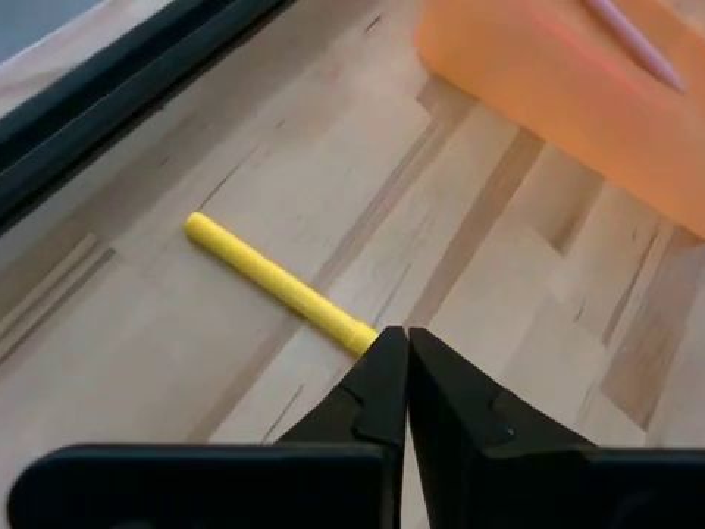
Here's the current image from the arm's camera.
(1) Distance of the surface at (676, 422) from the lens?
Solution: Estimated at 24.8 centimetres.
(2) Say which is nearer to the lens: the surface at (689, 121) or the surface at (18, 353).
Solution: The surface at (18, 353), it seems.
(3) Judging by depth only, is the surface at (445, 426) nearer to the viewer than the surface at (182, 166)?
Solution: yes
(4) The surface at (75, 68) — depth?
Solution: The camera is 16.3 centimetres from the surface at (75, 68).
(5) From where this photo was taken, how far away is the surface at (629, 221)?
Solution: The surface at (629, 221) sits about 27.0 centimetres away.
